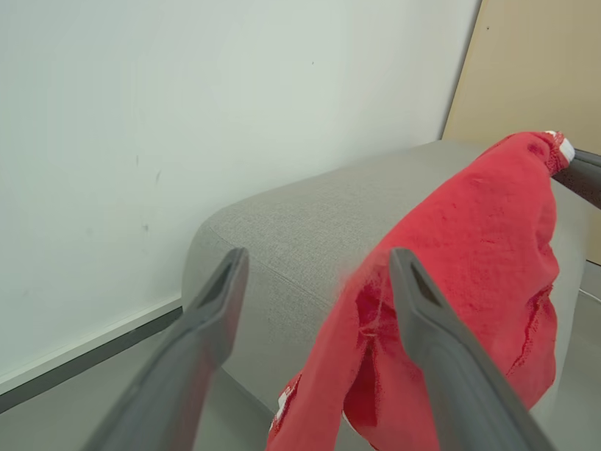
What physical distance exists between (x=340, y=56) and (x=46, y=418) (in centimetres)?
91.1

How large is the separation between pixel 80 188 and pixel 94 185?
0.071 ft

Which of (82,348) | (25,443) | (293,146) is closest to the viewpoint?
(25,443)

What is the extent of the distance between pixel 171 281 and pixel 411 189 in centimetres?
55.6

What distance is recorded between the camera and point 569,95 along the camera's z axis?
990mm

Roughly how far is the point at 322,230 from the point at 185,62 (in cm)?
35.7

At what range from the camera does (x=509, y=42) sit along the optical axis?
1066mm

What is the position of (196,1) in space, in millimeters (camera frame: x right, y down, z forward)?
(-156, -338, 563)

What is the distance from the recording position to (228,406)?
60.7 centimetres

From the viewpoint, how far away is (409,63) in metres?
1.046

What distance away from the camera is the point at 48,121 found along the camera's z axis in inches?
19.97

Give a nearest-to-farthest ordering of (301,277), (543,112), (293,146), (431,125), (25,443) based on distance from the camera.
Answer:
(301,277), (25,443), (293,146), (543,112), (431,125)

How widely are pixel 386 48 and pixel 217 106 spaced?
514mm

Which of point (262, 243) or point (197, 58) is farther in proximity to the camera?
point (197, 58)

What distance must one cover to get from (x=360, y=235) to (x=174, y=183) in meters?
0.386

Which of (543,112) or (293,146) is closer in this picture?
(293,146)

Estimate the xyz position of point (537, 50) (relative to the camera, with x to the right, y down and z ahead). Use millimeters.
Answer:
(685, -507, 1019)

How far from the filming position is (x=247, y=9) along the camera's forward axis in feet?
2.070

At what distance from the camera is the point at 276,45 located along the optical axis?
2.345 feet

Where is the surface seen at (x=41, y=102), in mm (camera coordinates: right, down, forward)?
(-341, -162, 491)

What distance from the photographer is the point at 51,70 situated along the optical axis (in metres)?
0.480

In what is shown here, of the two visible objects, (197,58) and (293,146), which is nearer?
(197,58)

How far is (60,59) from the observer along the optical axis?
0.481 metres
